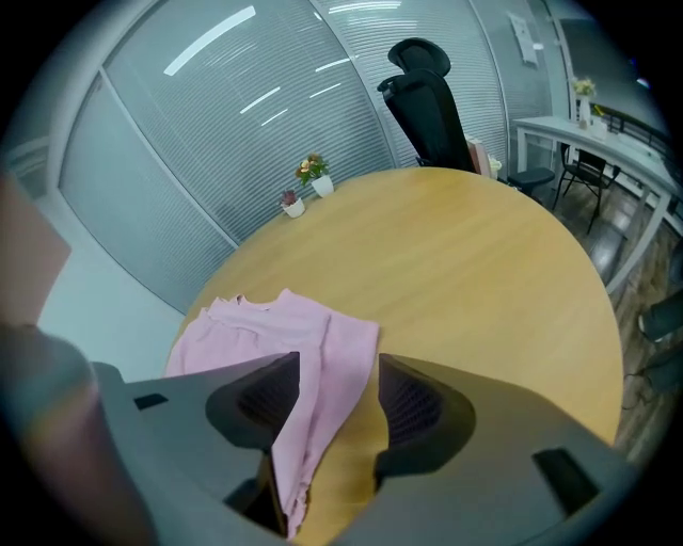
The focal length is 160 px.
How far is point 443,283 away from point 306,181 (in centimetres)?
53.6

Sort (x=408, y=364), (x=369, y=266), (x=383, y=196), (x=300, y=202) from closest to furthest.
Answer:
(x=408, y=364)
(x=369, y=266)
(x=383, y=196)
(x=300, y=202)

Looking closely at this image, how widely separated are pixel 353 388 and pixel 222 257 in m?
1.20

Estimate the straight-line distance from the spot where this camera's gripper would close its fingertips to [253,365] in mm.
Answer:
53

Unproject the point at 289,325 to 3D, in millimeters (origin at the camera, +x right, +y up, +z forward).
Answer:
(-64, -67, 203)

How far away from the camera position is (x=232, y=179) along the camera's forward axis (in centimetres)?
69.6

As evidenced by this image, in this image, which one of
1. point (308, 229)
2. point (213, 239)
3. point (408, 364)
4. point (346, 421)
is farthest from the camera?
point (213, 239)

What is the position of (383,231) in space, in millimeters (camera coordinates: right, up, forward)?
(74, 71, 254)

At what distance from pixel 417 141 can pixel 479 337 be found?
2.871 ft

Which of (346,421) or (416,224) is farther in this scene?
(416,224)

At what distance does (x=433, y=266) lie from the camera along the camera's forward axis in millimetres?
171

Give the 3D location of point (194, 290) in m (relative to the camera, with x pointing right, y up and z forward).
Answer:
(-1.199, -0.128, 1.078)

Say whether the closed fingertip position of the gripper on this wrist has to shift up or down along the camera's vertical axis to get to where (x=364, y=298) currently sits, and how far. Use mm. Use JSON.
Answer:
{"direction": "up", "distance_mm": 26}

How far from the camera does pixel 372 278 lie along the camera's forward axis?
201 mm

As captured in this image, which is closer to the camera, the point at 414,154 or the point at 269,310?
the point at 269,310

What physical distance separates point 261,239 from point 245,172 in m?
0.48

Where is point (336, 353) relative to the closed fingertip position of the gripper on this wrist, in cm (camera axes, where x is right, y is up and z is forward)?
(0.5, -2.0, 3.5)

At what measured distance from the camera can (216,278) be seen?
21.06 inches

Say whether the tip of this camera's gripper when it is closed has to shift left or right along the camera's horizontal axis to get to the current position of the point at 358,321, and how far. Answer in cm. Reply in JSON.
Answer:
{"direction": "right", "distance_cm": 2.7}

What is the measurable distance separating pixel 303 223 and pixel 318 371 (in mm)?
400

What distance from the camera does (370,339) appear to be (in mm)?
147

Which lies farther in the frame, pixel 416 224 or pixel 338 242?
pixel 338 242

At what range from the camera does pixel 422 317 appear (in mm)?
142

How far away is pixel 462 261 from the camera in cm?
15.6

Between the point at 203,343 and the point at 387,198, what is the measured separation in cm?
52.1

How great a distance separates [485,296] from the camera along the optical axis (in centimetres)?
12.1

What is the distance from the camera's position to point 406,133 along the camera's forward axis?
61.4 cm
